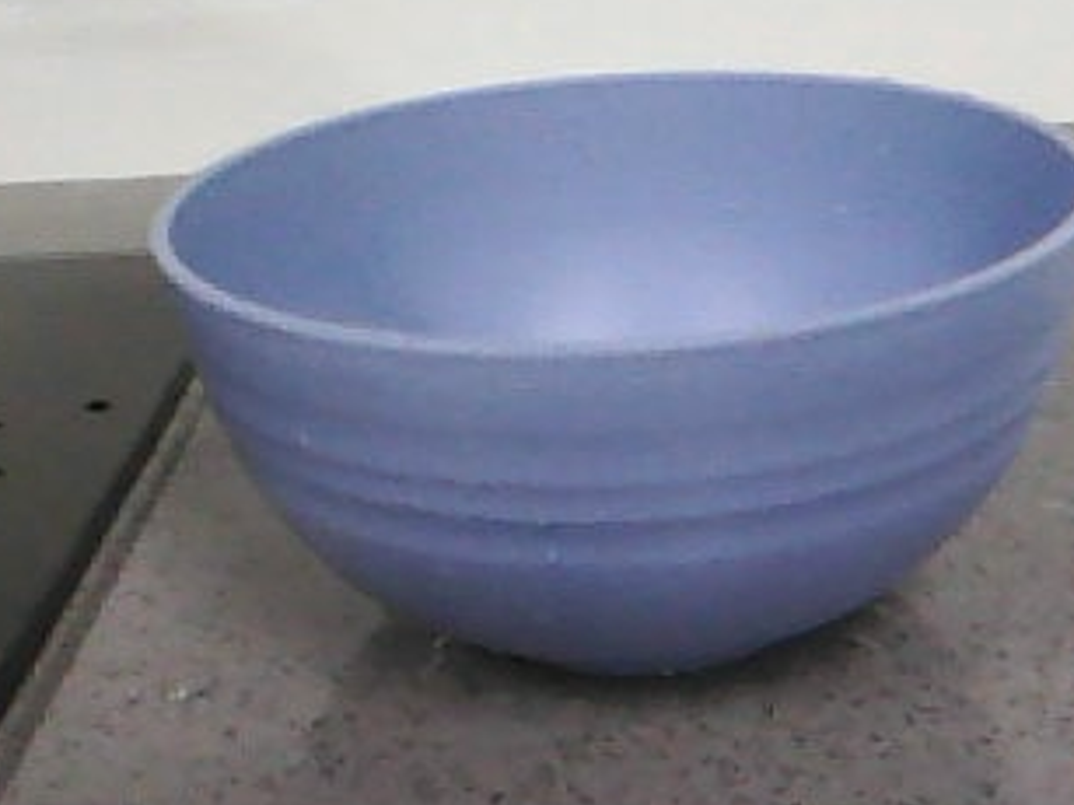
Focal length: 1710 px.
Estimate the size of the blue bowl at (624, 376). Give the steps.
Actual span ≈ 12.2 cm
Edge pixels: (201, 372), (1047, 372)
Span in the image = 1047 - 201 = 846 px
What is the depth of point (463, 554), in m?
0.231
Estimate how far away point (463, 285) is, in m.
0.335
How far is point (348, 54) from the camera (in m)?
0.565
